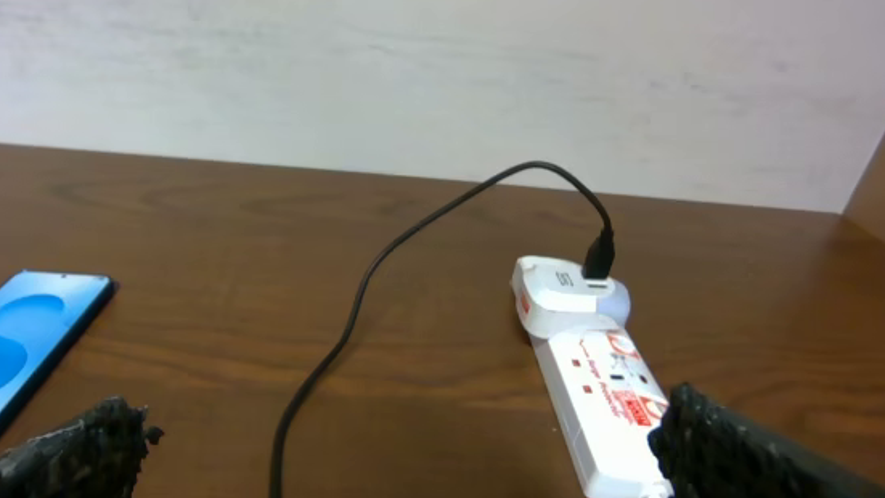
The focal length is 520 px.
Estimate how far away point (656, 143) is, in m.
0.60
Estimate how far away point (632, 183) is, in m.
0.63
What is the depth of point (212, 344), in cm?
35.2
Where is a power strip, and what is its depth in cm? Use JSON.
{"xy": [609, 400], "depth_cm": 29.4}
